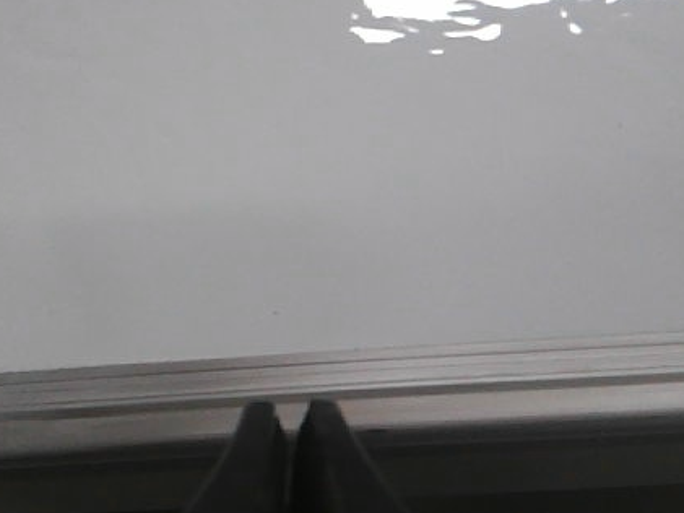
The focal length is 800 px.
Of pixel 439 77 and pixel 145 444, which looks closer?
pixel 145 444

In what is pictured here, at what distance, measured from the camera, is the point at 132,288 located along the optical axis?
19.2cm

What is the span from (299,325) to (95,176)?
63 mm

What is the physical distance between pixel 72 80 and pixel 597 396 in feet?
0.478

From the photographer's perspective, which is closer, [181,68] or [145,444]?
[145,444]

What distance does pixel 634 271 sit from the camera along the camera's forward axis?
18.9 cm

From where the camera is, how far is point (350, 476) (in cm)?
9.2

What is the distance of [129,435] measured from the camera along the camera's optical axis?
0.176 meters

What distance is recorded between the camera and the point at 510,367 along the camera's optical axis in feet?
0.604

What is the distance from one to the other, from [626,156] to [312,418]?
11.9cm

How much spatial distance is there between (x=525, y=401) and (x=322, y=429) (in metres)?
0.089

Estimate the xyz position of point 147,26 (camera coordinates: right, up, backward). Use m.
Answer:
(-0.049, 0.058, -0.199)

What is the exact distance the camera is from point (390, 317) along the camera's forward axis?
0.622 feet

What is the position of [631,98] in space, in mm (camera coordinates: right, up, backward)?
(68, 37, -194)

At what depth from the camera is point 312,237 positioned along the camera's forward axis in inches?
7.55

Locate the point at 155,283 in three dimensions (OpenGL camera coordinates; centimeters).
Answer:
(-4.5, -0.7, -19.2)

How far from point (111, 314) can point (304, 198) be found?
0.054 metres

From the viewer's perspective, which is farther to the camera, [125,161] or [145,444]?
[125,161]

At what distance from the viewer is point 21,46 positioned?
199 mm

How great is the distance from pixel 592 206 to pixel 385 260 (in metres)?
0.049

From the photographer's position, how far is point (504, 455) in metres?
0.182
